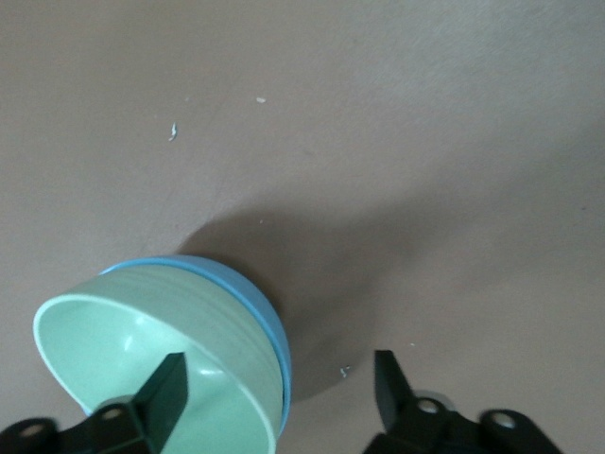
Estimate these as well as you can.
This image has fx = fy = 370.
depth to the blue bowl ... 17.9cm
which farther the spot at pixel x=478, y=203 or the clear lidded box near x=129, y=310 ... not in this picture
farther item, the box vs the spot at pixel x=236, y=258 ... not in frame
